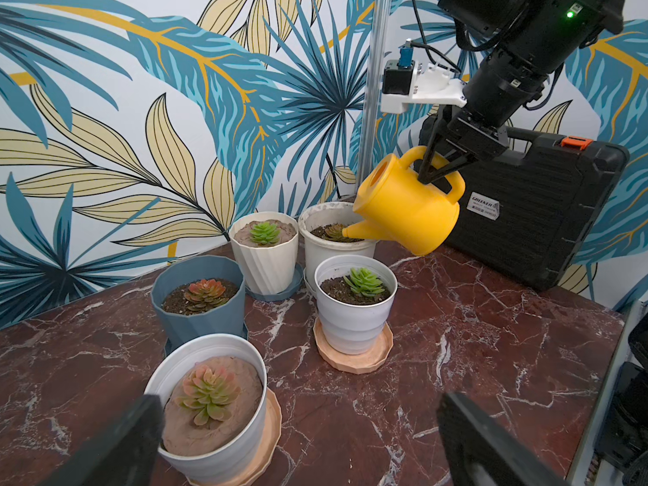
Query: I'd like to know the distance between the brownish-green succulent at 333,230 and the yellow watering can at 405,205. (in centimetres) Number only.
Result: 21.0
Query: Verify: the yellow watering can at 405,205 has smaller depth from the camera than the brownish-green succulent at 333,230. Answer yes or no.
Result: Yes.
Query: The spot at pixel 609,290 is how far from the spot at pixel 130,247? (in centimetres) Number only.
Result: 105.7
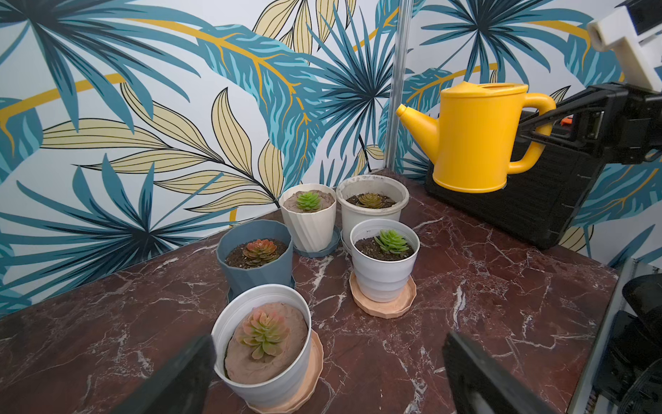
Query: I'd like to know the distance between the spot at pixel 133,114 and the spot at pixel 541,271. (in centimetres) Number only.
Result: 94.8
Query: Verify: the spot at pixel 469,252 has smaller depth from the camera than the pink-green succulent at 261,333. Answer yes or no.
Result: No.
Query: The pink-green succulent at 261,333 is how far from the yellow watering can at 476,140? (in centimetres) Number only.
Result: 35.4
